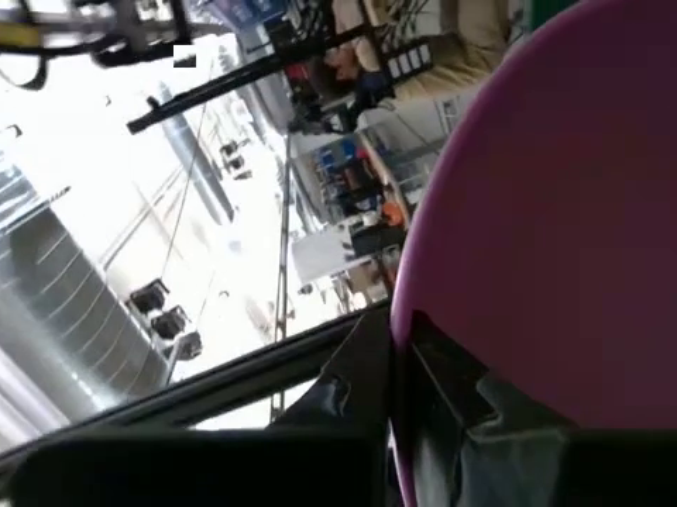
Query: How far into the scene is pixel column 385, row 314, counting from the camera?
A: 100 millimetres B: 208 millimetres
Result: A
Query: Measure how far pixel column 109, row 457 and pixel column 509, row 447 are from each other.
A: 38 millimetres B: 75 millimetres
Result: A
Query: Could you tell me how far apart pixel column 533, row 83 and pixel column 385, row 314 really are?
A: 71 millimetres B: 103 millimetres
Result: A
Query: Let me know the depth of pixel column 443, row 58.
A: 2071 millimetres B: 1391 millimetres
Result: A
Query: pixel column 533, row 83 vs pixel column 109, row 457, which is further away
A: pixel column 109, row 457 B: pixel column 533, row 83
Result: B
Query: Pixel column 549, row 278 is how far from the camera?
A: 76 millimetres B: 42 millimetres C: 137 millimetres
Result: C
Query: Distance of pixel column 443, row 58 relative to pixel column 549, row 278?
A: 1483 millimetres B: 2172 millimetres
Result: B
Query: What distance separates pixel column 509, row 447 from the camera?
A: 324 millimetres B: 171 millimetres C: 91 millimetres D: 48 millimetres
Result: D
